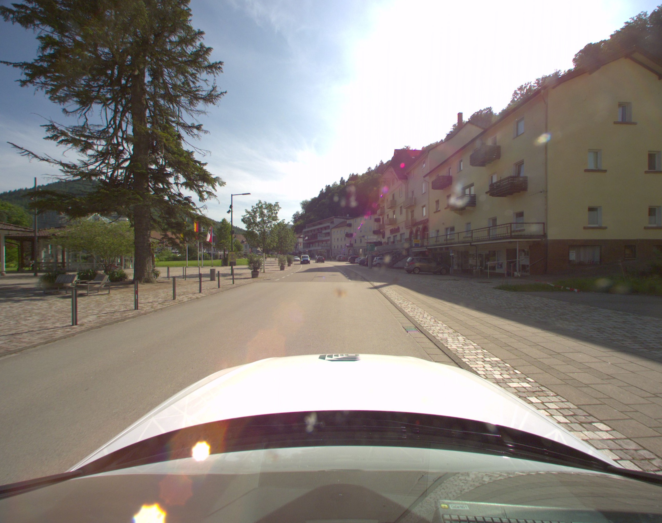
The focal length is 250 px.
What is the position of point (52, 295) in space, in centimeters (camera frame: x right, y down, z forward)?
(-1119, 137, 981)

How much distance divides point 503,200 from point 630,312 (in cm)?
1649

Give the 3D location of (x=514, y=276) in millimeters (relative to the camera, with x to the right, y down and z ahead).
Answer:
(11371, 1063, 15778)

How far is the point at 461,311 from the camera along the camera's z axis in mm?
7039

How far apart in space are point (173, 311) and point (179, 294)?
361cm

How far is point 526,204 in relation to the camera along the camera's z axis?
17890 mm

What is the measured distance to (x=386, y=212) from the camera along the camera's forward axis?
172 feet

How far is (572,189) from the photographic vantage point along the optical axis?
53.3ft

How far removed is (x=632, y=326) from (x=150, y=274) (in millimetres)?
18308

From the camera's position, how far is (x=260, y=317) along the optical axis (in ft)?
20.8

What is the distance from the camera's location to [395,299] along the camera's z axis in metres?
9.54

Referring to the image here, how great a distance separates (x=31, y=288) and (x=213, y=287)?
7.72 m

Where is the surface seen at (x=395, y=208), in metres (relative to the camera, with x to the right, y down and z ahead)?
(11.32, -9.70, 47.07)

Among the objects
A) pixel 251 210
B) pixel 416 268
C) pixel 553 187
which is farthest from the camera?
pixel 251 210

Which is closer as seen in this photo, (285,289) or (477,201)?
(285,289)

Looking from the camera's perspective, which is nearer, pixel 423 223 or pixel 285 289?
pixel 285 289

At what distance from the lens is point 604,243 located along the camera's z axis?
16406mm

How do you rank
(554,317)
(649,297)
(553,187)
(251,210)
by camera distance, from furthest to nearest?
(251,210), (553,187), (649,297), (554,317)

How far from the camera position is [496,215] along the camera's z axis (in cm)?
2087

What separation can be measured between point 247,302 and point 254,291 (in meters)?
2.94

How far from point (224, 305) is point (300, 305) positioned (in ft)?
8.32

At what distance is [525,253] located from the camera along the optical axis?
18.0 m
